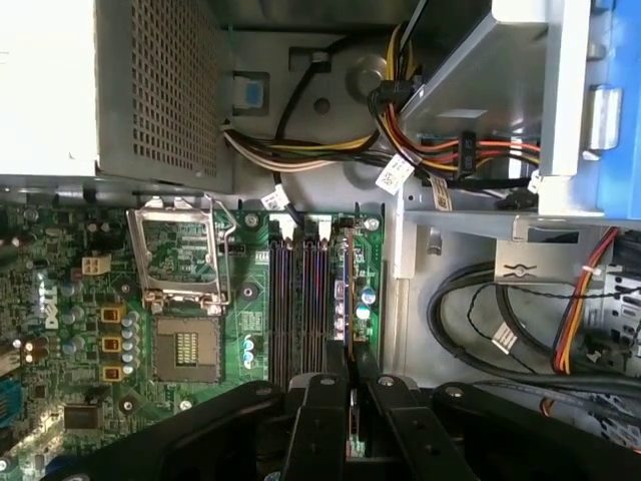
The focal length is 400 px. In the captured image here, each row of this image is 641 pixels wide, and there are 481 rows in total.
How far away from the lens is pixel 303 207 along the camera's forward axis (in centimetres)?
24.6

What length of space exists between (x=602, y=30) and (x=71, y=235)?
0.264m

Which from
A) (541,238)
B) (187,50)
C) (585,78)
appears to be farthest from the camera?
(541,238)

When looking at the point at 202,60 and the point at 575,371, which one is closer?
the point at 202,60

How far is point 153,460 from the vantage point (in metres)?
0.078

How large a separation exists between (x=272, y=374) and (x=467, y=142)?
0.571 ft

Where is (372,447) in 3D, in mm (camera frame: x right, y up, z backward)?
(14, -57, -111)

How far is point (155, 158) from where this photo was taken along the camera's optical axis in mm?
128

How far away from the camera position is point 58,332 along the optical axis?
24.3 cm

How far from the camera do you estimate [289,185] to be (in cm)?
24.4

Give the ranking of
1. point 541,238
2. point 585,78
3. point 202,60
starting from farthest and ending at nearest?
point 541,238, point 202,60, point 585,78

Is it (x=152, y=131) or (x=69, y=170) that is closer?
(x=69, y=170)

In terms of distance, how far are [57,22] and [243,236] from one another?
156mm

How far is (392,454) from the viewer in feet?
0.286

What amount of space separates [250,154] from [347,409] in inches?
6.37

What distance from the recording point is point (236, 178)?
0.245m

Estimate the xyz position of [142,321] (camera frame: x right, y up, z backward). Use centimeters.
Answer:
(-11.0, -4.7, -24.2)

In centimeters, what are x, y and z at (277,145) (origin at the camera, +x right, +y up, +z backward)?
(-2.5, 5.8, -23.0)

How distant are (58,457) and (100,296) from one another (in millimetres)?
110

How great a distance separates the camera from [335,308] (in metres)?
0.236

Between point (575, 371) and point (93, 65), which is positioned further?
point (575, 371)

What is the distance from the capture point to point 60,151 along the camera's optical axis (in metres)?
0.093

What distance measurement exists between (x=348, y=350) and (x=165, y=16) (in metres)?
0.141
